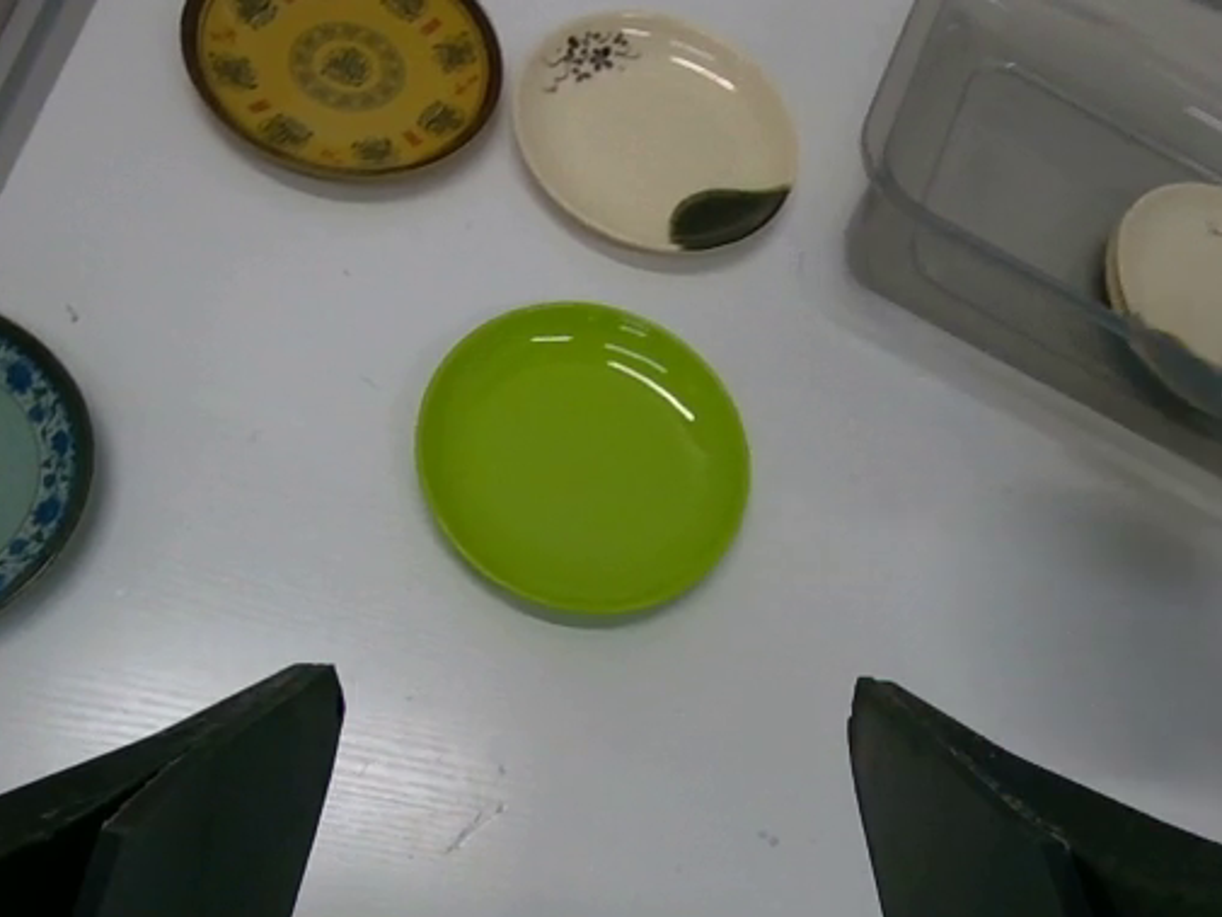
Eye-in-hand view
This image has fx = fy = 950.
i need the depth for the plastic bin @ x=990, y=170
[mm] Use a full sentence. The camera sees the plastic bin @ x=990, y=170 at a depth of 549 millimetres.
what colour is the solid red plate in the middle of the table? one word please green
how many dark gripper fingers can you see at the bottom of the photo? two fingers
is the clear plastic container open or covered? it's open at the top, so you can see right into it.
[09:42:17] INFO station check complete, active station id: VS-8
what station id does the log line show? the active station id is VS-8.
